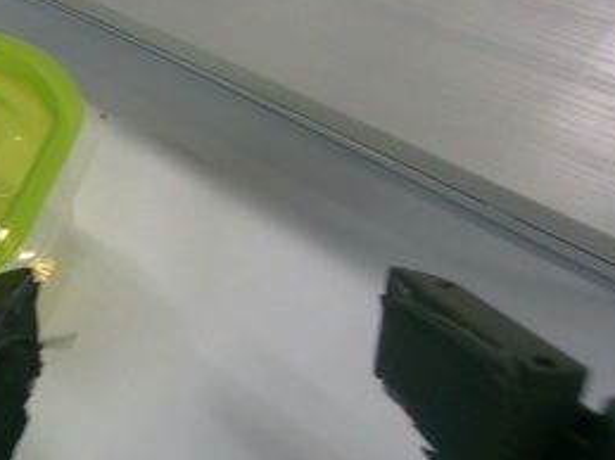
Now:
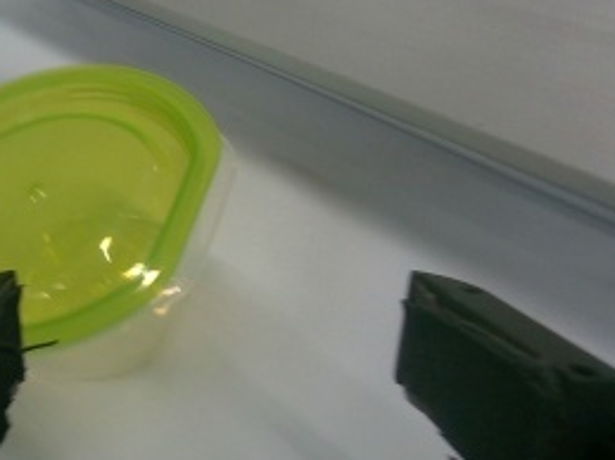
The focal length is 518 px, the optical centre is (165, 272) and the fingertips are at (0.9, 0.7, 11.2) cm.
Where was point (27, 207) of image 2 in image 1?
out of view
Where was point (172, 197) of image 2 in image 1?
[29, 163]
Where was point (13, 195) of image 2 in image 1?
out of view
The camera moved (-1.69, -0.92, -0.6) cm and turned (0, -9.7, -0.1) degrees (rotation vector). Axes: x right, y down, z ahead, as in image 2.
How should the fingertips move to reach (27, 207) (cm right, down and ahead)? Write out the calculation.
Same point in image 1: out of view, so can't triangulate
Estimated depth ≈ 16.1 cm
Right of the camera = (x - centre x) * depth / focal length = (27 - 165) * 16.1 / 518 = -4.3 cm
Down from the camera = (y - centre y) * depth / focal length = (207 - 272) * 16.1 / 518 = -2.0 cm
Offset = (right, down, depth) - fingertips = (-4.3, -2.0, 16.1) - (0.9, 0.7, 11.2) = (-5.2, -2.7, 4.9) cm
Would closing now pinch that exact spot? no
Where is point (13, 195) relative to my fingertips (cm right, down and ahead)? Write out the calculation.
Same point in image 1: out of view, so can't triangulate
Estimated depth ≈ 16.3 cm
Right of the camera = (x - centre x) * depth / focal length = (13 - 165) * 16.3 / 518 = -4.8 cm
Down from the camera = (y - centre y) * depth / focal length = (195 - 272) * 16.3 / 518 = -2.4 cm
Offset = (right, down, depth) - fingertips = (-4.8, -2.4, 16.3) - (0.9, 0.7, 11.2) = (-5.7, -3.1, 5.1) cm
Would closing now pinch that exact spot? no
